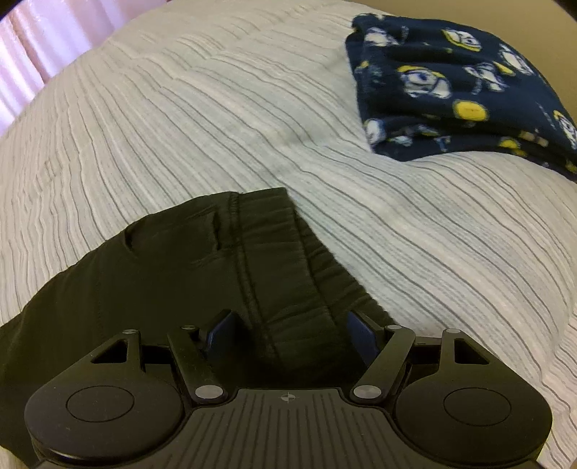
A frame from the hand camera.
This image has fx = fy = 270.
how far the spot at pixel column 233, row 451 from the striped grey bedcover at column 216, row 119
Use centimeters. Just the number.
28.8
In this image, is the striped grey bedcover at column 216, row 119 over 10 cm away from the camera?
Yes.
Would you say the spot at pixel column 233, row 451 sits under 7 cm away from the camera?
Yes.
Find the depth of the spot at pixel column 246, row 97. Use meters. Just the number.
0.265
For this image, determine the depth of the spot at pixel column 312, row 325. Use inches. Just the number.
5.9
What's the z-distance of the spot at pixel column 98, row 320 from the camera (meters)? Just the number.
0.150
